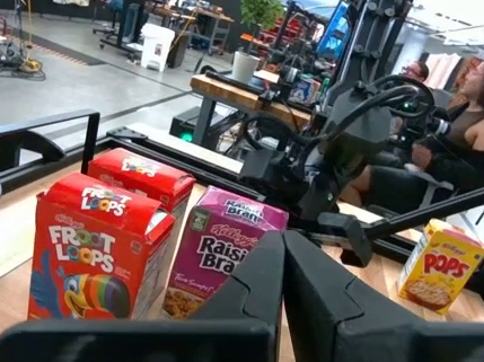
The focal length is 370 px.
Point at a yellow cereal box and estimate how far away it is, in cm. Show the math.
Position in the image: (448, 253)
Opposite edges: (420, 305), (461, 228)
Size in pixels = sqrt((461 - 420)**2 + (305 - 228)**2) = 87 px
Actual size ~ 13.1 cm
Depth = focal length * actual size / size in pixels = 370 * 13.1 / 87 = 55.7 cm
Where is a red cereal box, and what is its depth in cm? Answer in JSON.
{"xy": [105, 226], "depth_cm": 21.8}
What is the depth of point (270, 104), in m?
1.643
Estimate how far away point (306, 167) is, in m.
0.391
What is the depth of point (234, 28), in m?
4.664
